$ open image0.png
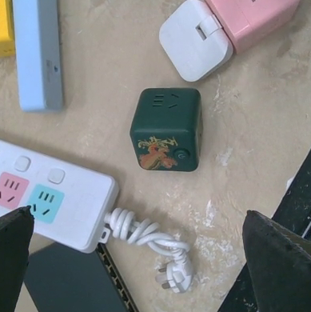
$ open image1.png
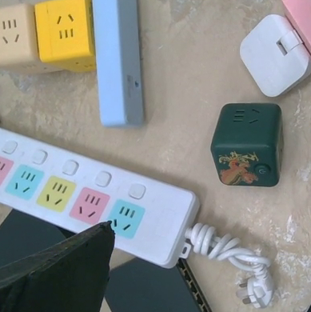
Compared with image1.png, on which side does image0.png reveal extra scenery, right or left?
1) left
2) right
2) right
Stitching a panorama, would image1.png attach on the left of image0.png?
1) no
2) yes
2) yes
